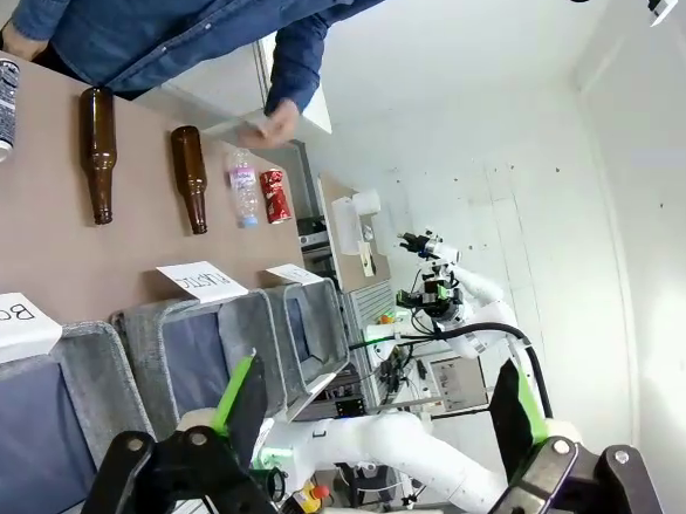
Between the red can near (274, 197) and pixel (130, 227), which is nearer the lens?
Pixel (130, 227).
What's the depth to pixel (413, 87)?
2.4 meters.
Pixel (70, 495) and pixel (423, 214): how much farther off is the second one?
2.3 meters.
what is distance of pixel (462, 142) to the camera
2.6 meters.
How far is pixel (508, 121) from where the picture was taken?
2.5 meters.
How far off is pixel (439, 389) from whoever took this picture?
2.1 meters.
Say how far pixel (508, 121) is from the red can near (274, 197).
2.1 meters.
